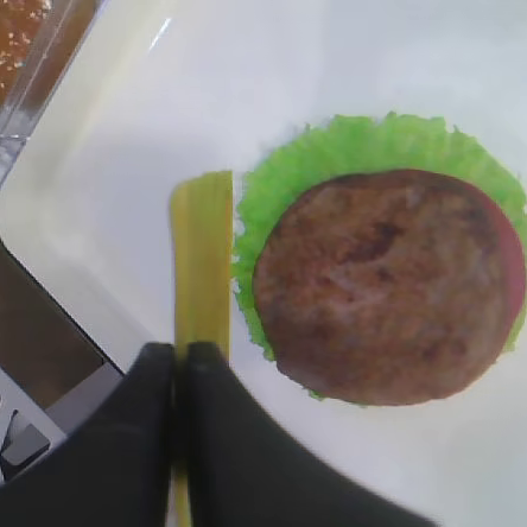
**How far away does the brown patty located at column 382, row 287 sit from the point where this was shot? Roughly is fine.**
21 centimetres

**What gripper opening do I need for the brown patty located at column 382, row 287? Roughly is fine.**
9 centimetres

